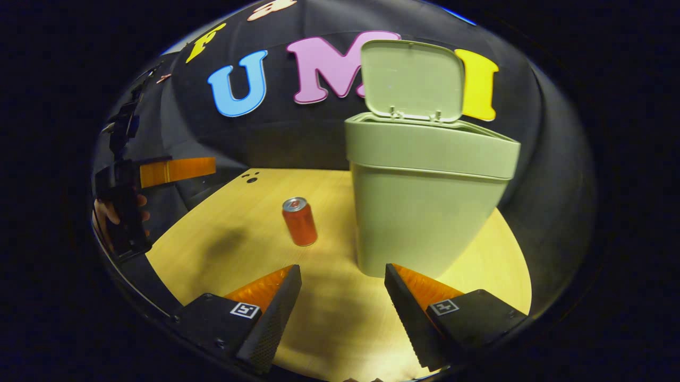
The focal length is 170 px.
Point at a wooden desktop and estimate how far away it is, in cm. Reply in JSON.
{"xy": [238, 249], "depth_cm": 37.1}
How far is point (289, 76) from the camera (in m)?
0.406
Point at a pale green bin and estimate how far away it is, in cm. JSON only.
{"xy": [425, 202], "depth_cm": 16.3}
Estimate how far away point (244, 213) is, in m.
0.505
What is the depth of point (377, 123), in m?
0.129
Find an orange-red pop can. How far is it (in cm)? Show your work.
Location: (299, 221)
Edge pixels: (286, 226), (313, 217)
Size in the image = √((313 − 286)² + (226 − 217)²) = 28 px
Actual size ≈ 6.0 cm
Depth = focal length × actual size ÷ size in the image = 170 × 6.0 ÷ 28 = 36.4 cm
